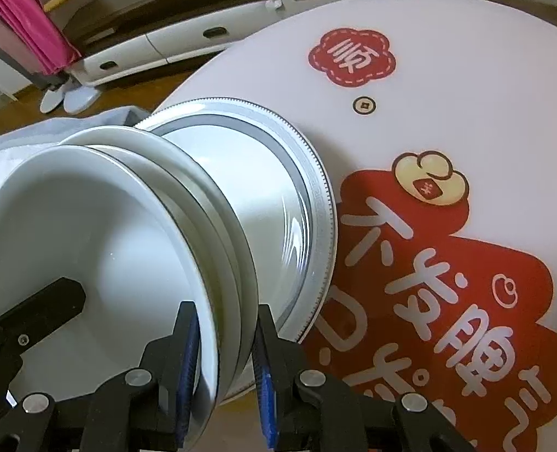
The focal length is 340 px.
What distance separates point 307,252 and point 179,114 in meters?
0.133

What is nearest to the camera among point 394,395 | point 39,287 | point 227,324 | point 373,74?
point 227,324

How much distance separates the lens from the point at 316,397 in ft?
0.240

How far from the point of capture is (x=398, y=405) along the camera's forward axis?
0.234 ft

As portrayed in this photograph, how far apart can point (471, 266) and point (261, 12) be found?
3.881 ft

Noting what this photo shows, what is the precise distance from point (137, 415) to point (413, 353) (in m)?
0.154

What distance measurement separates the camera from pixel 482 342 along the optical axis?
0.519 ft

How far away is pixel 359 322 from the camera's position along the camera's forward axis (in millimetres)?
184

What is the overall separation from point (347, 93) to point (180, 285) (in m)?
0.186

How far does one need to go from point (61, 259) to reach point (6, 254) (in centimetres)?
2.8

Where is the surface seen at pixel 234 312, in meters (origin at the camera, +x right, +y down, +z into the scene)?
(-0.013, 0.027, 0.101)

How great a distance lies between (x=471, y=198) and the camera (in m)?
0.188

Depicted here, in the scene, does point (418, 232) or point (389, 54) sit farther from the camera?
point (389, 54)

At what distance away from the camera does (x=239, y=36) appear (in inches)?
45.64

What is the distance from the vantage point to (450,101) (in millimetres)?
213

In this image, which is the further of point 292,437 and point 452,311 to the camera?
point 452,311

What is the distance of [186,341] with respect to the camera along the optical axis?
0.293 ft

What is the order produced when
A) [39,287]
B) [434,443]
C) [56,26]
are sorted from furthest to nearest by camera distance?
1. [56,26]
2. [39,287]
3. [434,443]

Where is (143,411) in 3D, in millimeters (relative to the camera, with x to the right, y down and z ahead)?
(-30, 43, 65)

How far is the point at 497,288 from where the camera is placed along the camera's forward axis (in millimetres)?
165

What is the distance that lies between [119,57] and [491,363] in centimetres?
164.9

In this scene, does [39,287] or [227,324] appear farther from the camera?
[39,287]

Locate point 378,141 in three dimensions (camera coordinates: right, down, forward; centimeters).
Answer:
(6.9, -5.6, 21.9)
